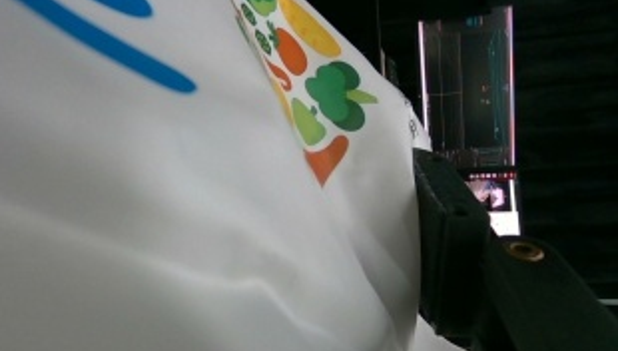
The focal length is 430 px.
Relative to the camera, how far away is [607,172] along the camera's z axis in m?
2.21

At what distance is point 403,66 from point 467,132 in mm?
444

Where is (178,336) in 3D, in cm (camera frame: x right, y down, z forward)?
(-1.9, 2.4, 6.7)

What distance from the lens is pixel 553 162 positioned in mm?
2244

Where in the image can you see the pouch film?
[106,196]

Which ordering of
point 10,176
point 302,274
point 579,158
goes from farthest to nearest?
point 579,158 > point 302,274 > point 10,176

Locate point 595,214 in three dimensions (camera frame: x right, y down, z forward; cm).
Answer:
(154.5, 21.0, 227.9)

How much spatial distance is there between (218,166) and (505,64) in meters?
2.15

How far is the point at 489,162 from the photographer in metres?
2.09

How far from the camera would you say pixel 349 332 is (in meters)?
0.09

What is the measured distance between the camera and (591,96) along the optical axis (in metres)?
2.12

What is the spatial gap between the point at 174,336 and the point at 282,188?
34 millimetres

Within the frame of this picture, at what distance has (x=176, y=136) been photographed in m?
0.08

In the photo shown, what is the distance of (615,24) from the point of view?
198.8cm

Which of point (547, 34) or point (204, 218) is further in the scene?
point (547, 34)

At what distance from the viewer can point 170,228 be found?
0.236 ft

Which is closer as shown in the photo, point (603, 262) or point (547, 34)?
point (547, 34)

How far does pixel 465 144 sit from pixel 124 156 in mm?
2166
